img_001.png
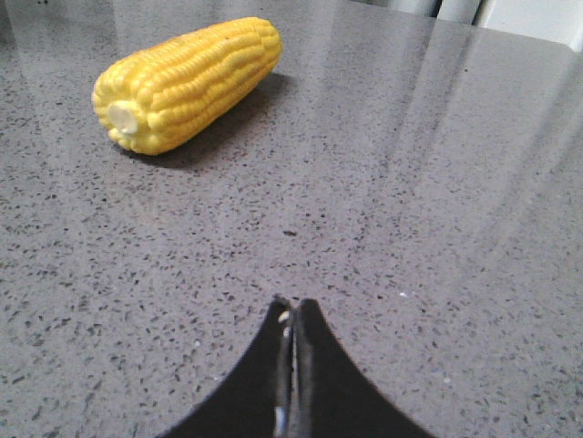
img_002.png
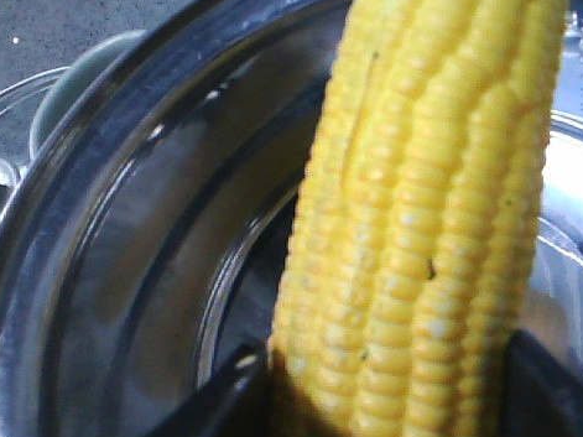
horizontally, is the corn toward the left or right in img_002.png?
right
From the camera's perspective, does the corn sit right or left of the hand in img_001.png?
left
